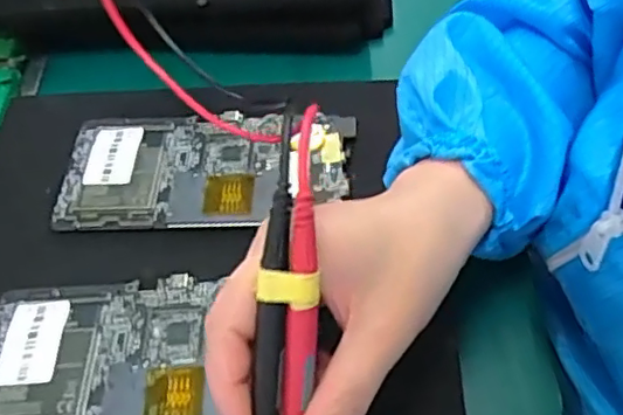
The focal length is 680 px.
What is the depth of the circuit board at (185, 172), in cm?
37.0
